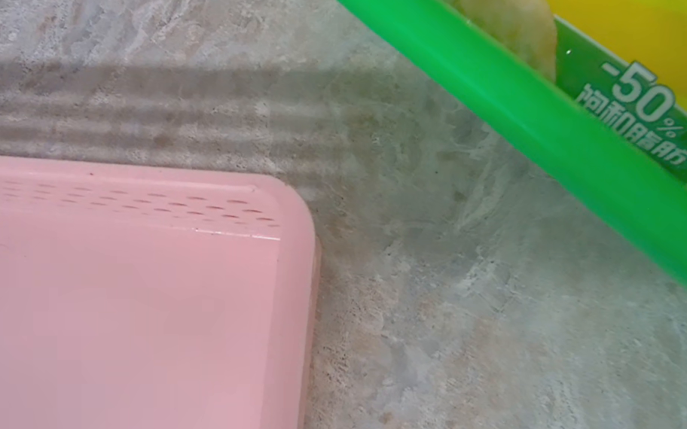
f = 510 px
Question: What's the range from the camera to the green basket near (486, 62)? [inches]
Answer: It's roughly 5.0 in from the lens.

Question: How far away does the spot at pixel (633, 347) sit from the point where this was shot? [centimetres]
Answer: Depth: 20.6 cm.

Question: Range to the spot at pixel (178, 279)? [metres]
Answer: Close to 0.242 m.

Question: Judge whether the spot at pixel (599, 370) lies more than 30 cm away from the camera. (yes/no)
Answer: no

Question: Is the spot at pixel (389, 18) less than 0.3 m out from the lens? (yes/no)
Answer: yes

